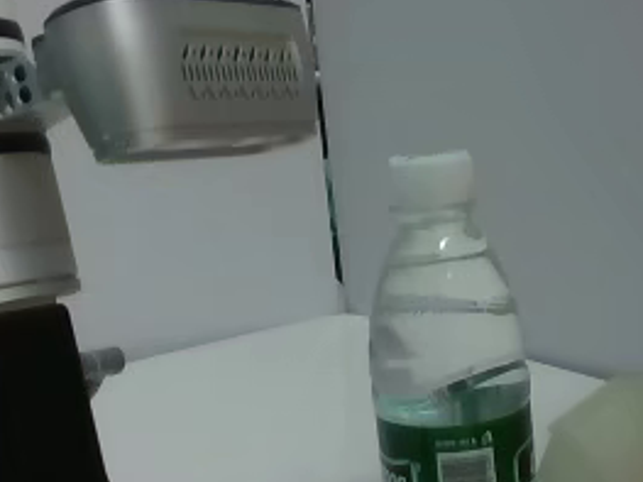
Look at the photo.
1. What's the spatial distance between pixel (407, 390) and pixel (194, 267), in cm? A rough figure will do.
Roughly 52 cm
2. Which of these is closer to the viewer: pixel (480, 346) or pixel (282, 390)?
Pixel (480, 346)
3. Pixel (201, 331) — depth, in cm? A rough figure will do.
Roughly 105 cm
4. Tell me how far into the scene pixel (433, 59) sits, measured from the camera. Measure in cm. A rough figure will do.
Roughly 95 cm
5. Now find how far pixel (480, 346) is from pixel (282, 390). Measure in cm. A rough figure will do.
Roughly 39 cm
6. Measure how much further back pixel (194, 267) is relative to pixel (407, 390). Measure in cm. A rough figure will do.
Roughly 51 cm
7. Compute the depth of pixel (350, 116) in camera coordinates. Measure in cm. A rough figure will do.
Roughly 104 cm
